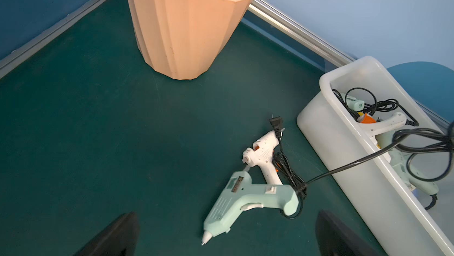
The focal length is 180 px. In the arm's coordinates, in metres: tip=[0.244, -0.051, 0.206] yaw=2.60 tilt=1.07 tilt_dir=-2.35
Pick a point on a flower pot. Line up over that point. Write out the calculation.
Flower pot: pixel (186, 22)
Spot straight below the gripper: (173, 224)
Error right in the image ≈ -0.035 m, ignoring height (the point only appears right of the landing spot because of the viewpoint)
Error up in the image ≈ 0.204 m
Image right, in the arm's axes = (cos(yaw), sin(yaw)) = (cos(2.60), sin(2.60)) = (-0.857, 0.516)
Image up, in the arm's axes = (-sin(yaw), cos(yaw)) = (-0.516, -0.857)
Move = error right × image right + error up × image up = -0.035 × (-0.857, 0.516) + 0.204 × (-0.516, -0.857) = (-0.075, -0.193) m
Target = tip + move = (0.244, -0.051) + (-0.075, -0.193) = (0.169, -0.244) m
Distance to move = √((-0.075)² + (-0.193)²) = 0.207 m
Lined up already (within 0.02 m)? 0.207 ≥ 0.02, so no
